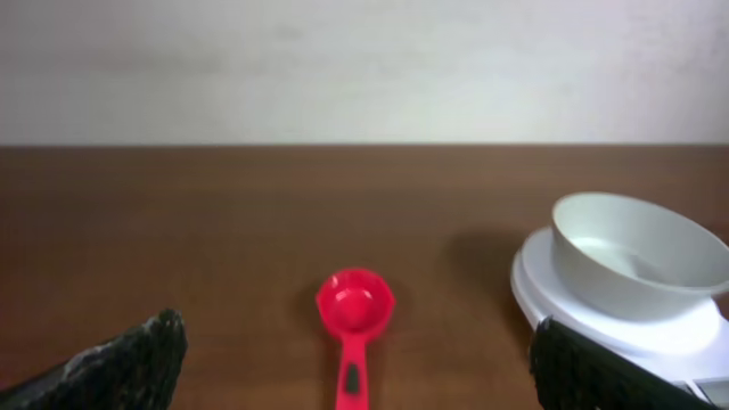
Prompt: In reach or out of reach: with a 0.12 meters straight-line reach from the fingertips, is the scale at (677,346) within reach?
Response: Nope.

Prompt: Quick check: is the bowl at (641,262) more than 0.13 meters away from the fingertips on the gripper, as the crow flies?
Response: Yep.

